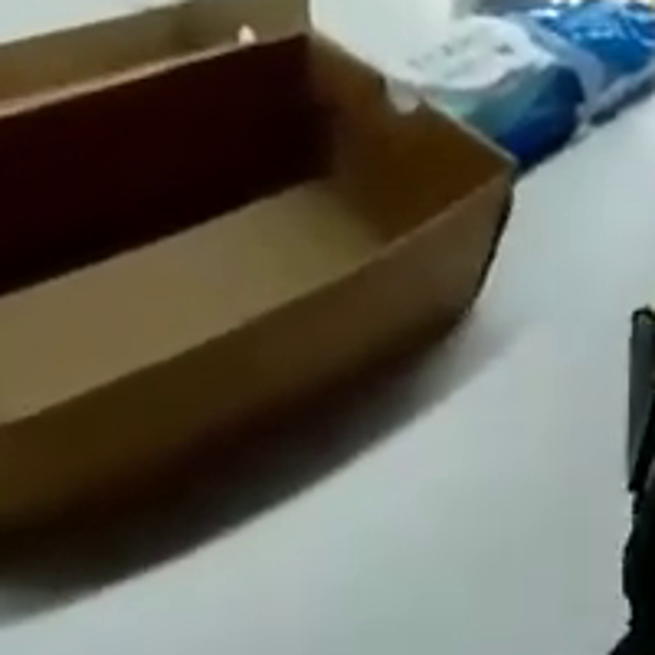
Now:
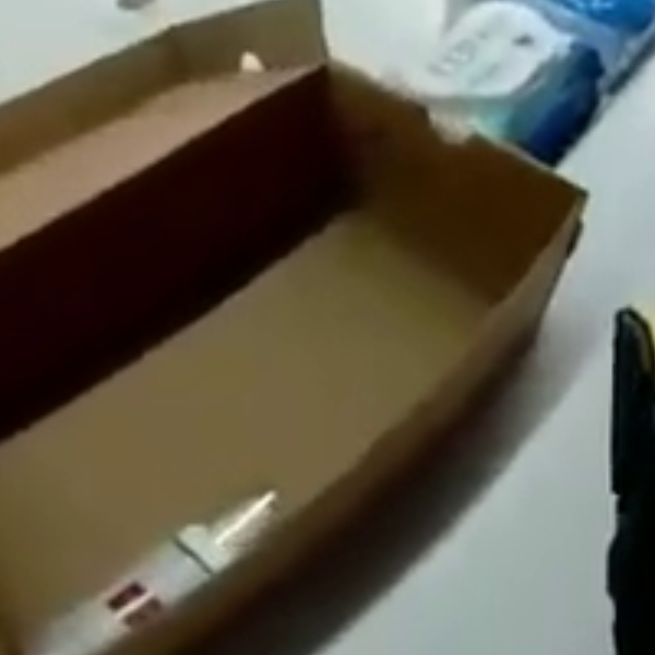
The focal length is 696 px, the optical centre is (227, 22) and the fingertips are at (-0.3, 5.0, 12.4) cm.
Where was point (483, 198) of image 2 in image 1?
[423, 166]
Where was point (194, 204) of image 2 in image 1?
[161, 132]
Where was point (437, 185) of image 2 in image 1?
[387, 154]
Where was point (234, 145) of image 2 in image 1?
[206, 90]
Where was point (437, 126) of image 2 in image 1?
[392, 96]
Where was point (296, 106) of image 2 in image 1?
[273, 70]
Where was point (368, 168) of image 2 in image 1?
[334, 140]
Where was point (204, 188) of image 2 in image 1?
[173, 120]
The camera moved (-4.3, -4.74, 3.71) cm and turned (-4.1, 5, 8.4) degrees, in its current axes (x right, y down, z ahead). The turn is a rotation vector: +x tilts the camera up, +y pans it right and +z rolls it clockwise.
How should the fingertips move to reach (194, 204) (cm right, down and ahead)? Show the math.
Same point in image 1: (161, 132)
Lens distortion: small
With the camera's turn undone = (161, 132) rotated by (4.1, -5, -8.4) degrees = (113, 95)
Disparity in y = 95 - 204 = -109 px
Pixels from centre = 95 - 22 = 73 px
Depth = (focal length × move down - pixels from centre × move ahead) / disparity = (696 × (-4.74) - 73 × 3.71) / (-109) = (-3299.04 - 270.83) / (-109) = -3569.87 / (-109) = 32.8 cm
Right of the camera ≈ -1.6 cm
Down from the camera ≈ 8.8 cm
From the fingertips = (right, down, depth) - fingertips = (-1.6, 8.8, 32.8) - (-0.3, 5.0, 12.4) = (-1.3, 3.8, 20.4) cm
Between the fingers? no
